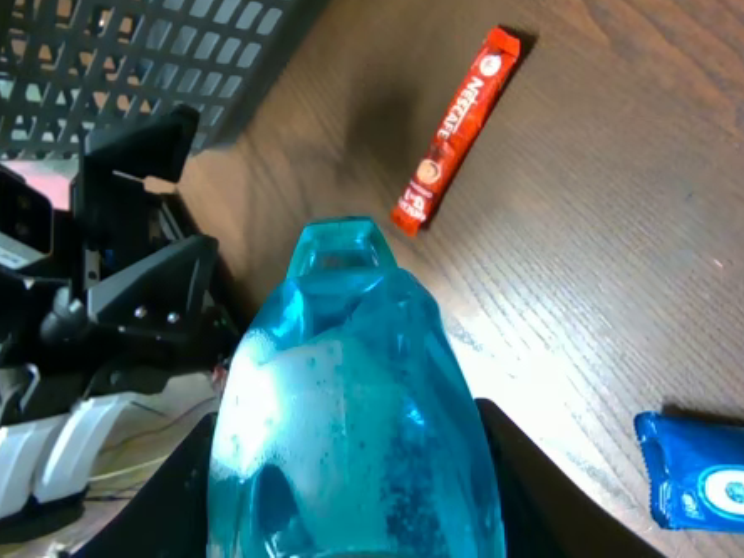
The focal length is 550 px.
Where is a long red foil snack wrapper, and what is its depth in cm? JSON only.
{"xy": [495, 64], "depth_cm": 36.0}
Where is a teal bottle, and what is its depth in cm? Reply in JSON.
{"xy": [352, 475], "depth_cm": 6.7}
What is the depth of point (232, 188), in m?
0.587
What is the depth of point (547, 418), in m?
0.347
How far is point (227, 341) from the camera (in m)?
0.547
